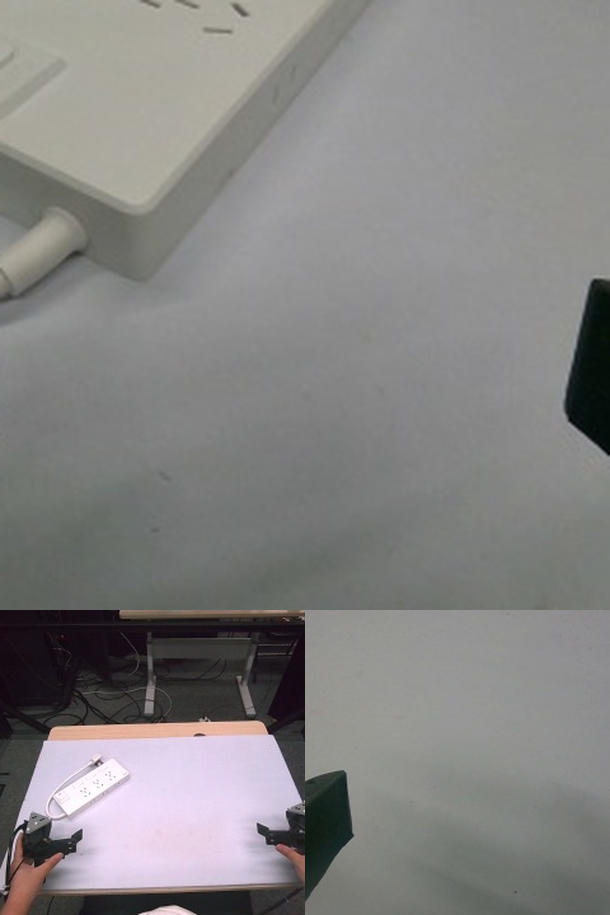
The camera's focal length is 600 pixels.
Measured in 3D, the distance from the strip near x=139, y=89 to point x=130, y=379 is 0.072 meters.
The camera sees point x=130, y=379 at a depth of 0.127 meters.
From the viewpoint of this photo, point x=255, y=216 is 0.161 meters away.
The vector from point x=335, y=280 to point x=481, y=528 has a length of 0.065 meters.
The camera sees the strip near x=139, y=89 at a depth of 0.145 meters.
